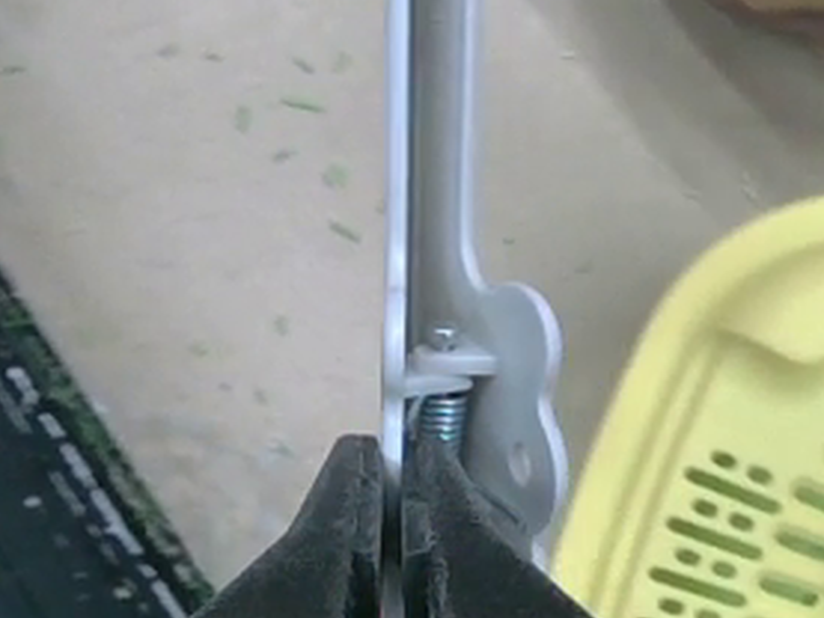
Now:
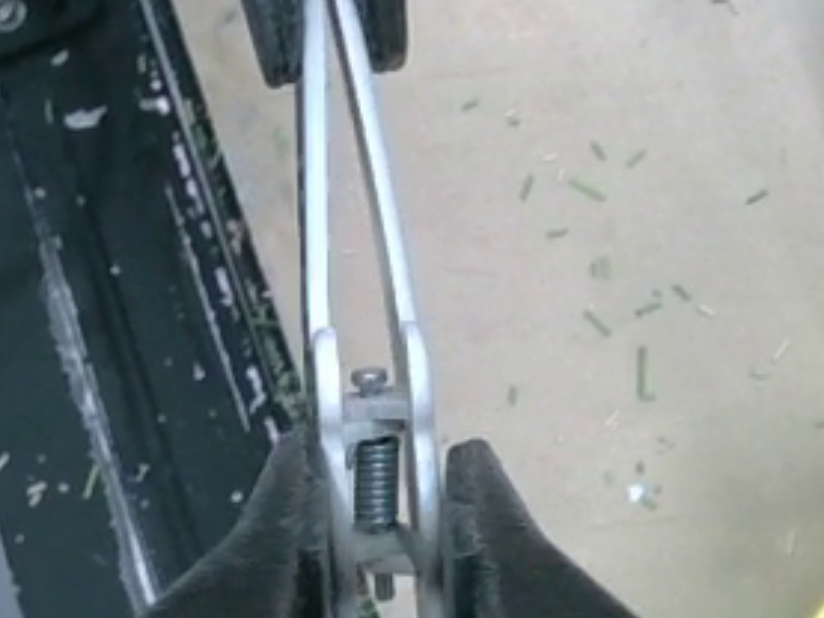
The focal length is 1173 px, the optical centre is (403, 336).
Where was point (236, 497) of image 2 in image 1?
[32, 503]
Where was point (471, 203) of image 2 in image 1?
[192, 147]
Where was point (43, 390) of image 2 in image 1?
out of view
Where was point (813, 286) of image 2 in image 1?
[540, 141]
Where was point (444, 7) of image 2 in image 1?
out of view
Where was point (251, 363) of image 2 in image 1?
[13, 365]
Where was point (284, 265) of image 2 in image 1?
[23, 259]
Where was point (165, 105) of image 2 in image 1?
out of view
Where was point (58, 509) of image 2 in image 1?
out of view
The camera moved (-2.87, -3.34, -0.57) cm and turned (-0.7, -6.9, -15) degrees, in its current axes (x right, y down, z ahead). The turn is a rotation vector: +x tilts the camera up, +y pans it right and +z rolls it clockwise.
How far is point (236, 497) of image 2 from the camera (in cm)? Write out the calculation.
Same point in image 1: (32, 503)
Lens distortion: small
Corrected for the turn = (32, 503) rotated by (0.7, 6.9, 15) degrees = (154, 403)
Shift in y = 403 - 497 = -94 px
Pixels from centre = 403 - 336 = 67 px
Depth = (focal length * move down - pixels from centre * move ahead) / shift = (1173 * (-3.34) - 67 * (-0.57)) / (-94) = (-3917.82 - (-38.19)) / (-94) = -3879.63 / (-94) = 41.3 cm
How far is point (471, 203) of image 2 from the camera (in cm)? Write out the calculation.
Same point in image 1: (192, 147)
Lens distortion: small
Corrected for the turn = (192, 147) rotated by (0.7, 6.9, 15) degrees = (391, 105)
Shift in y = 105 - 203 = -98 px
Pixels from centre = 105 - 336 = -231 px
Depth = (focal length * move down - pixels from centre * move ahead) / shift = (1173 * (-3.34) - (-231) * (-0.57)) / (-98) = (-3917.82 - 131.67) / (-98) = -4049.49 / (-98) = 41.3 cm
